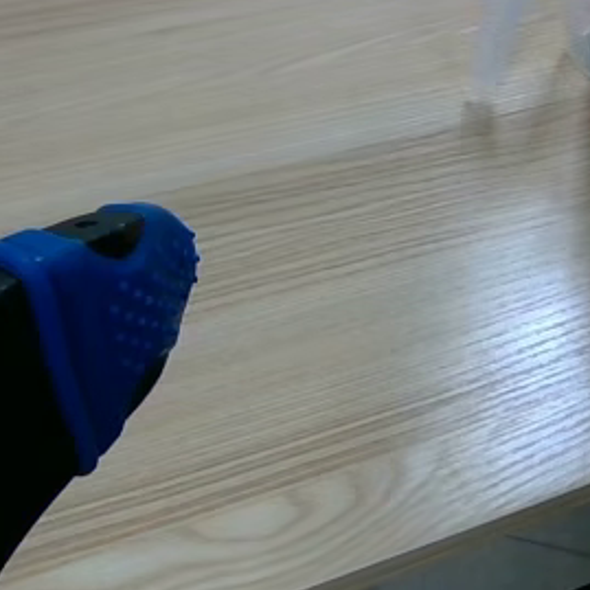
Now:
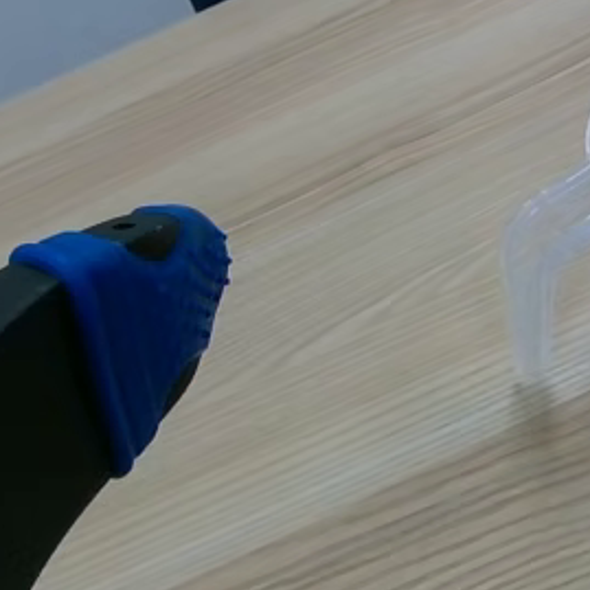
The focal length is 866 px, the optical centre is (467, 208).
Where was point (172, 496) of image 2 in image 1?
[174, 137]
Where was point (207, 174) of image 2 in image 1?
out of view
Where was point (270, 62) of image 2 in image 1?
out of view
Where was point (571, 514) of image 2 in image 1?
[506, 172]
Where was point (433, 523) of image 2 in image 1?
[399, 168]
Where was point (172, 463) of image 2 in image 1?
[174, 118]
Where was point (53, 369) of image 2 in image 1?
on the gripper
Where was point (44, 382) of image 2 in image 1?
on the gripper
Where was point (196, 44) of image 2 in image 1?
out of view
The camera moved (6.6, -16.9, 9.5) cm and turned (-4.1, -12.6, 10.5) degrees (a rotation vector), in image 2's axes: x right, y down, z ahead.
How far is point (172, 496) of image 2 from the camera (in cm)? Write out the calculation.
In image 1: (174, 137)
Lens distortion: small
Without the rotation = (174, 137) rotated by (4.1, 12.6, -10.5) degrees = (359, 115)
Disparity in y = 115 - 496 = -381 px
Pixels from centre = 115 - 208 = -93 px
Depth = (focal length * move down - pixels from centre * move ahead) / disparity = (866 * (-16.9) - (-93) * 9.5) / (-381) = (-14635.4 - (-883.5)) / (-381) = -13751.9 / (-381) = 36.1 cm
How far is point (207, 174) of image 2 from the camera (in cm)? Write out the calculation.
In image 1: out of view, so can't triangulate
Depth: about 48.7 cm
